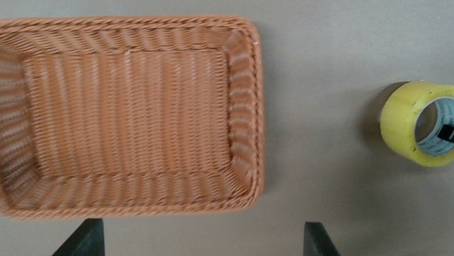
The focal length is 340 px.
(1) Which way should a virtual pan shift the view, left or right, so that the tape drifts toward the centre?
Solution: right
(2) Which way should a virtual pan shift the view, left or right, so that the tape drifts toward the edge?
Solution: left
